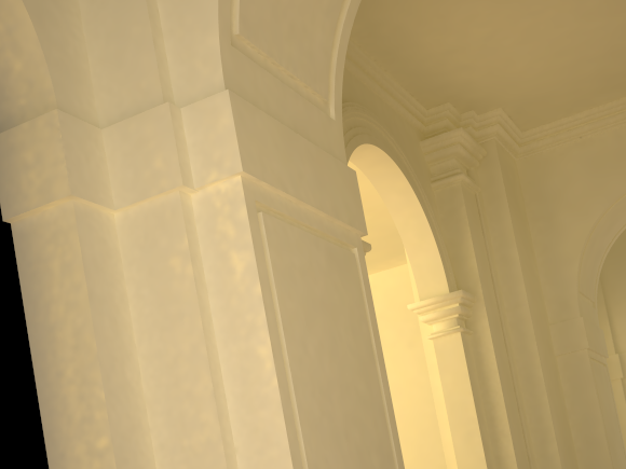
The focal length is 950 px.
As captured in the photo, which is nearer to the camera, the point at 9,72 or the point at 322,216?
the point at 9,72

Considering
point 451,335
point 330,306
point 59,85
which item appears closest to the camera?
point 59,85

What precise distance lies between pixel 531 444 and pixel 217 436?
7564 mm

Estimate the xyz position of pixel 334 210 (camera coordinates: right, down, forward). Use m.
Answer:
(0.13, -0.13, 5.71)

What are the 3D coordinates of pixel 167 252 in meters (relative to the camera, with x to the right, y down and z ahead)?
(-0.72, 0.10, 4.86)

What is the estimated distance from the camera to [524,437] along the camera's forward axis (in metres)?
11.1

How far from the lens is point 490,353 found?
36.0 ft

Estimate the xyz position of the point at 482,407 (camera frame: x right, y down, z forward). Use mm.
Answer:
(1980, 1980, 10847)

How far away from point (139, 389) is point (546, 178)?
9.26 meters

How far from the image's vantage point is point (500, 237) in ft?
39.5

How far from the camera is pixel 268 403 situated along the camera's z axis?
4545 millimetres

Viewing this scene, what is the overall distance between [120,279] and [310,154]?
54.0 inches

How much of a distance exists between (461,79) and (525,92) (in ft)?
3.44

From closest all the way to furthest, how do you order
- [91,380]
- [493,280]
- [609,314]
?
1. [91,380]
2. [493,280]
3. [609,314]

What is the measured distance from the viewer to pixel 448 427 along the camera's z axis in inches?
434

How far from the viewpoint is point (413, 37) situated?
10.3 m

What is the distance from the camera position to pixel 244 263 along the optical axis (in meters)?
4.76

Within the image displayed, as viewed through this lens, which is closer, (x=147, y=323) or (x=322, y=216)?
(x=147, y=323)

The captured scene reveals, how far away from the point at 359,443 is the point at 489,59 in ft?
22.2

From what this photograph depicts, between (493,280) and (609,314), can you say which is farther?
(609,314)

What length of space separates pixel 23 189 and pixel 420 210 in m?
6.54

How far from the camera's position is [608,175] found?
12.6m

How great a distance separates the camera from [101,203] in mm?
4941
